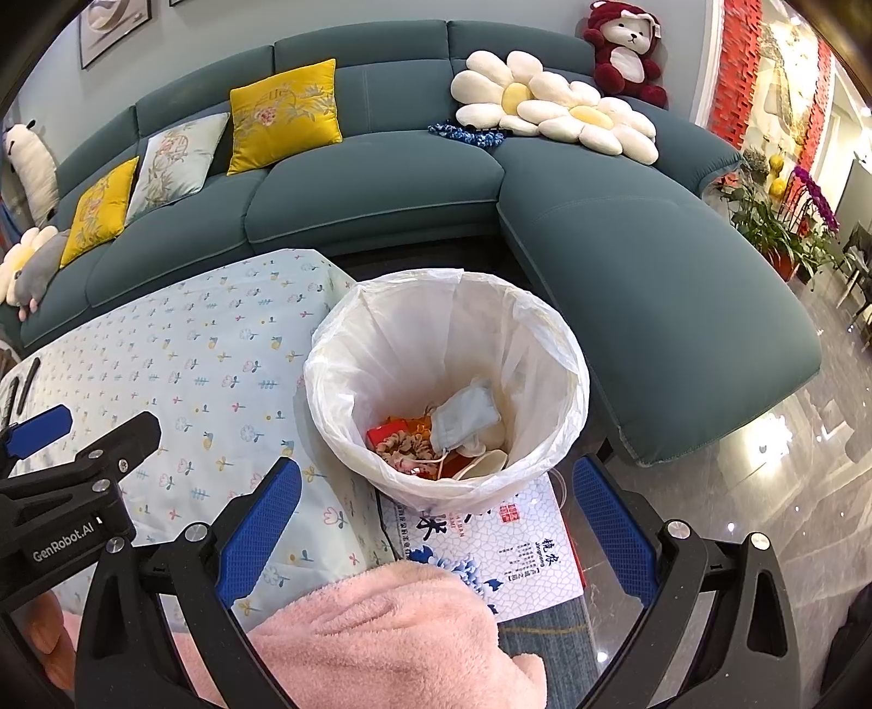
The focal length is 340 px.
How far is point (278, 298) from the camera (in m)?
0.394
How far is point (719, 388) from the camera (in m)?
0.375
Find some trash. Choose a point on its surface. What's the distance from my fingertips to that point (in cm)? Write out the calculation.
Where the fingertips would meet: pixel (441, 460), depth ≈ 12.9 cm
Trash: pixel (441, 436), depth ≈ 40.5 cm
Ahead = object depth - fingertip depth = 40.5 - 12.9 = 27.6 cm
Right of the fingertips ≈ 0.3 cm
Down from the fingertips ≈ 4.8 cm
Distance = sqrt(ahead^2 + right^2 + down^2) = sqrt(27.6^2 + 0.3^2 + 4.8^2) = 28.0 cm
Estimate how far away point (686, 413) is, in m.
0.374
